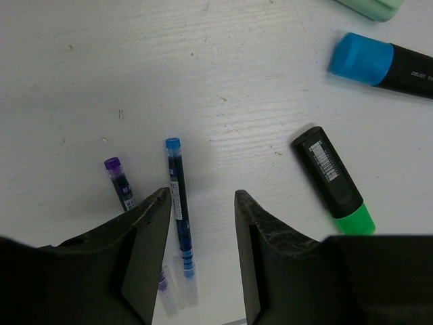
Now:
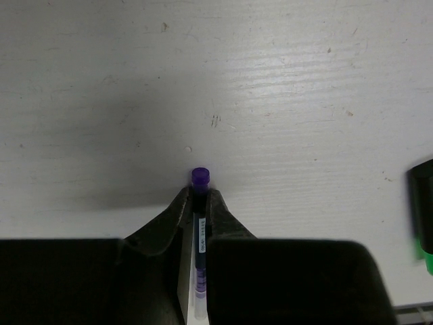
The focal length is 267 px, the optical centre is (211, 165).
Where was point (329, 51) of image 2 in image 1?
[192, 54]
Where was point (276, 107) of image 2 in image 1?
[165, 99]
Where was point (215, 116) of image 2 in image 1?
[120, 111]
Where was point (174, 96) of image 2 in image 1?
[86, 97]
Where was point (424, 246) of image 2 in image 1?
[330, 212]
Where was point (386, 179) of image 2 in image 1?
[276, 153]
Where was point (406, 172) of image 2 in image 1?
[290, 145]
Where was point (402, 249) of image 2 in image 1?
[321, 223]
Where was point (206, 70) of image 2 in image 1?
[106, 76]
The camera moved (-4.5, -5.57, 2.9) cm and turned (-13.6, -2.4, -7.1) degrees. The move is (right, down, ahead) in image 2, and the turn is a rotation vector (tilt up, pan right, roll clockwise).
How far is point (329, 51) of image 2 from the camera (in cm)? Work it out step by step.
Same point in image 1: (192, 54)
Lens distortion: small
Corrected for the turn = (192, 54) rotated by (13.6, 2.4, 7.1) degrees = (221, -31)
Disparity in x = 221 - 329 = -108 px
Pixels from centre = 221 - 211 = 10 px
Depth = (focal length * move right - pixels from centre * move ahead) / disparity = (267 * (-4.5) - 10 * 2.9) / (-108) = (-1201.5 - 29) / (-108) = -1230.5 / (-108) = 11.4 cm
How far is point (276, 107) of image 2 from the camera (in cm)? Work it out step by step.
Same point in image 1: (165, 99)
Lens distortion: small
Corrected for the turn = (165, 99) rotated by (13.6, 2.4, 7.1) degrees = (186, 22)
Disparity in x = 186 - 276 = -90 px
Pixels from centre = 186 - 211 = -25 px
Depth = (focal length * move right - pixels from centre * move ahead) / disparity = (267 * (-4.5) - (-25) * 2.9) / (-90) = (-1201.5 - (-72.5)) / (-90) = -1129 / (-90) = 12.5 cm
